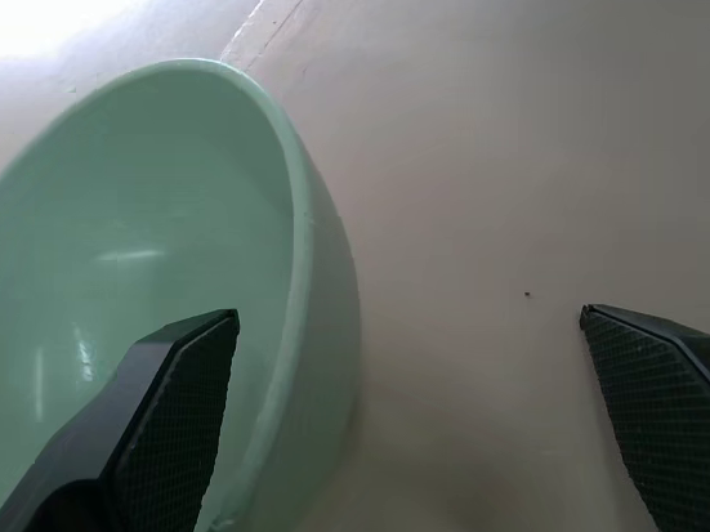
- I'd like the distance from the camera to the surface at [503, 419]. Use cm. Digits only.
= 10.5
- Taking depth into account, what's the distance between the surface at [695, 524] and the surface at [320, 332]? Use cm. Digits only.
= 6.0
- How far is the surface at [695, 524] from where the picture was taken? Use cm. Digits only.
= 6.7
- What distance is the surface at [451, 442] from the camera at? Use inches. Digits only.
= 4.2
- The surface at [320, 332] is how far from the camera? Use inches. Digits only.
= 3.2
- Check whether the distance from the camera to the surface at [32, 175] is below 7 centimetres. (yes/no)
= no
